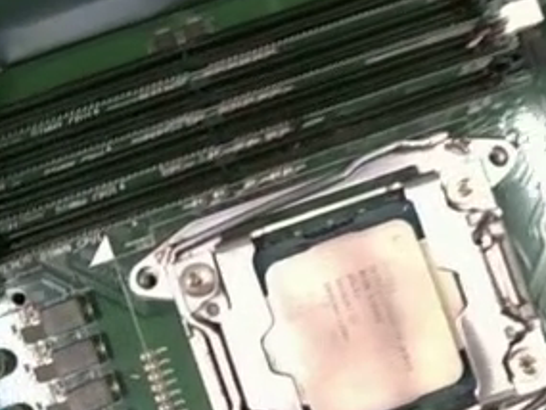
<question>Depth estimate for the cpu cover at <204, 290>, please. Roughly is fine. Tell me briefly.</question>
<answer>I'd estimate 19 cm.</answer>
<question>How far away does the surface at <263, 274> sit from the point where this was shot? Roughly is fine. Tell me briefly.</question>
<answer>19 cm.</answer>
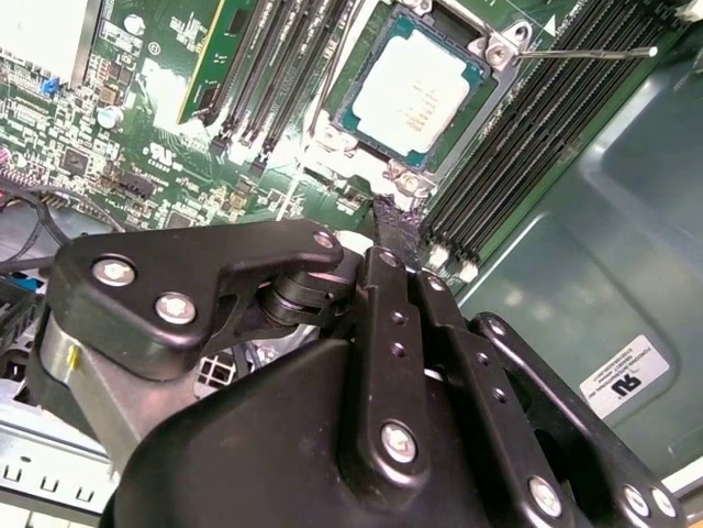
<question>Depth estimate for the surface at <381, 248>, please. Roughly is fine. Tell me briefly.</question>
<answer>I'd estimate 13 cm.</answer>
<question>How far away does the thin metal locking lever at <582, 52> sit from the point where this was shot? Roughly is fine. Tell me briefly.</question>
<answer>19 cm.</answer>
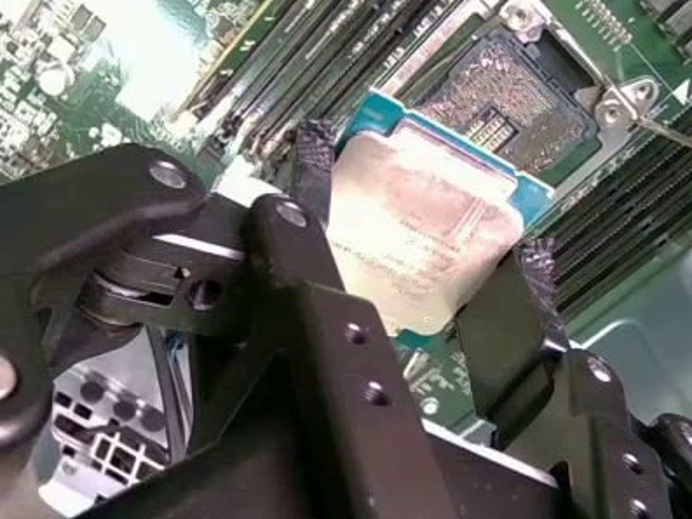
<question>Depth estimate for the surface at <30, 101>, please. Roughly is fine. Tell me briefly.</question>
<answer>I'd estimate 24 cm.</answer>
<question>How far away does the cpu at <415, 251> sit from the point where this was shot? Roughly is fine. Tell me briefly.</question>
<answer>15 cm.</answer>
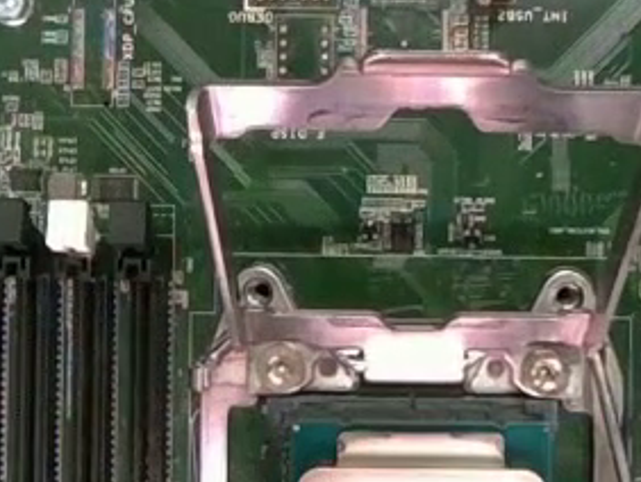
<question>Depth estimate for the cpu cover at <430, 98>, please. Roughly is fine. Tell me briefly.</question>
<answer>I'd estimate 16 cm.</answer>
<question>How far away does the surface at <403, 305> sit from the point where this was shot? Roughly is fine. Tell me briefly.</question>
<answer>16 cm.</answer>
